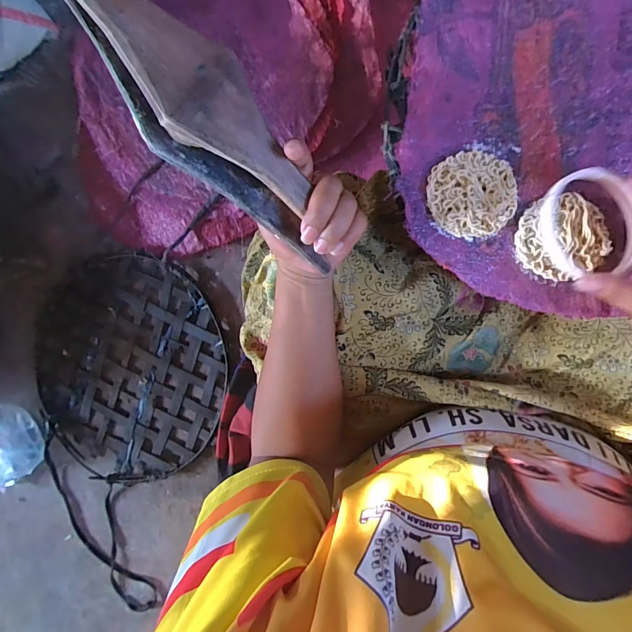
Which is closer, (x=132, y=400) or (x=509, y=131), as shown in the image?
(x=509, y=131)

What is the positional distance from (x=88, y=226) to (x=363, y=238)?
0.522 m

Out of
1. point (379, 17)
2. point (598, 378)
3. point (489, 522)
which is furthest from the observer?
point (379, 17)

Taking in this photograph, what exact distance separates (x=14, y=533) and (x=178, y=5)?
0.927 meters

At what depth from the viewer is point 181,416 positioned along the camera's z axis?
0.636 meters

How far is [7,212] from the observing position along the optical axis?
611 millimetres

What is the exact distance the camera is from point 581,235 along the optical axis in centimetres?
32.9

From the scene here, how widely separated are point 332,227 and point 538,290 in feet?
0.667

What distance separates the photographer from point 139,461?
0.650 meters

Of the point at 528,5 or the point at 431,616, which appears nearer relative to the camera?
the point at 431,616

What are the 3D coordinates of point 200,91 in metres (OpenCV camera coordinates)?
(-0.070, -0.137, 0.234)

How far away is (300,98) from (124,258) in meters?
0.369

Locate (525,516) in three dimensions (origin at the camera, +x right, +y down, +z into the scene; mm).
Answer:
(130, 125, 232)

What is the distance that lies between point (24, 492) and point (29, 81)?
2.289ft

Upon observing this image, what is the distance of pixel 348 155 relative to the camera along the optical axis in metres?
0.574

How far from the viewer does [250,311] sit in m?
0.441

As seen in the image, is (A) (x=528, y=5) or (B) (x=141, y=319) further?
(B) (x=141, y=319)

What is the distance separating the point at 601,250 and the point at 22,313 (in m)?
0.785

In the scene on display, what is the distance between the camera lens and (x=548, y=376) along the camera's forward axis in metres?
0.404

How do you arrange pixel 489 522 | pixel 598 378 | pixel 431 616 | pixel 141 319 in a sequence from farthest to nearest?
pixel 141 319
pixel 598 378
pixel 489 522
pixel 431 616

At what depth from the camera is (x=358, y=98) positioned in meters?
0.552

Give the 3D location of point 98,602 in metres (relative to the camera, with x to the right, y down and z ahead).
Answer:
(-0.388, 0.512, 0.674)

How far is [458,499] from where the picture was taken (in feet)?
0.789
